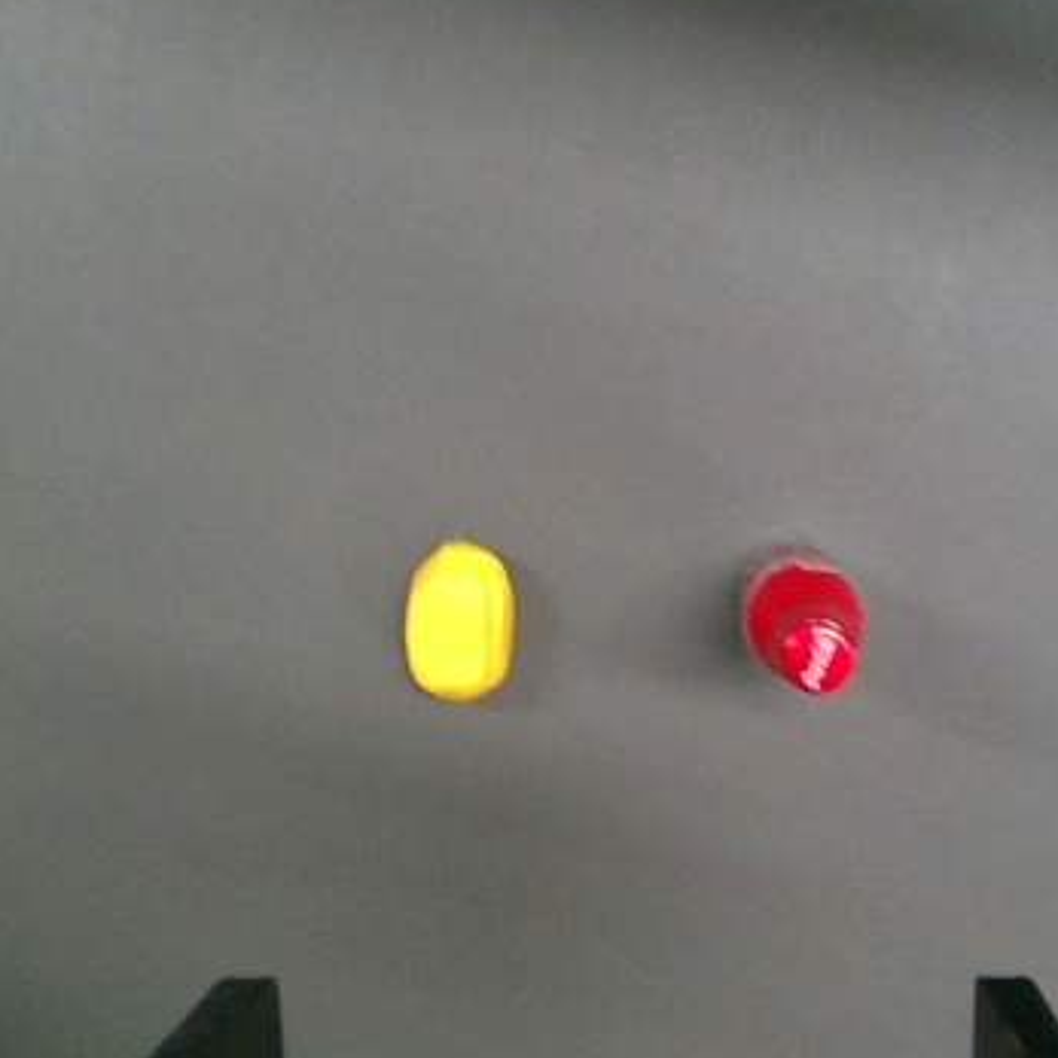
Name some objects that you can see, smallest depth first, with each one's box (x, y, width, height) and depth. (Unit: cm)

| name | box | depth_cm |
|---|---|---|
| red bottle | [741, 546, 125, 149] | 44.1 |
| yellow plastic object | [406, 540, 109, 161] | 57.1 |

